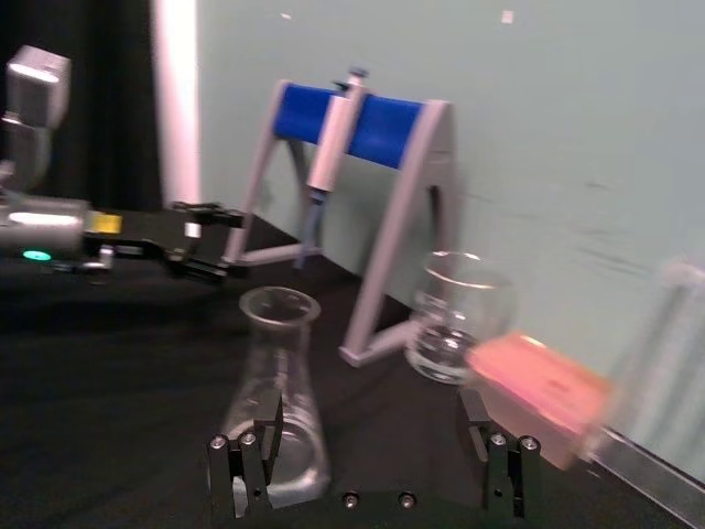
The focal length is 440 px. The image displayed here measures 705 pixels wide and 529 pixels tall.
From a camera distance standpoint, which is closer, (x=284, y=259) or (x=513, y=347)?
(x=513, y=347)

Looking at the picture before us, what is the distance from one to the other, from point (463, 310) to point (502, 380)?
0.242ft

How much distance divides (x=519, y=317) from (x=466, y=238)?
0.361 ft

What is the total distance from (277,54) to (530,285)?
0.592m

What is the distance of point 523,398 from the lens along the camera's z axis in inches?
15.00

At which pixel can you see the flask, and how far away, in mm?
(289,358), 264 mm

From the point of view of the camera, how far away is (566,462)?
0.364 metres

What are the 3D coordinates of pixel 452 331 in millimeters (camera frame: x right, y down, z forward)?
(103, 67, 435)

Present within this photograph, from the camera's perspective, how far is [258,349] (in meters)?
0.264

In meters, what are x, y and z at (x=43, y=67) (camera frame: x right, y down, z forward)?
(-0.208, -0.134, 0.292)

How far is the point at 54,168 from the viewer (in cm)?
91.2

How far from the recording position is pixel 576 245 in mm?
422

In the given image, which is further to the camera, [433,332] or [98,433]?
[433,332]

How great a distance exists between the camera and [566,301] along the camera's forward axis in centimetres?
43.8

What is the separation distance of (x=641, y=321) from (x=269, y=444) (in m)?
0.383

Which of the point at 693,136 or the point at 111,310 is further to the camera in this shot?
the point at 111,310

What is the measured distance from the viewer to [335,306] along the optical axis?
0.582m

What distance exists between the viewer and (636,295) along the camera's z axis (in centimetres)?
38.8
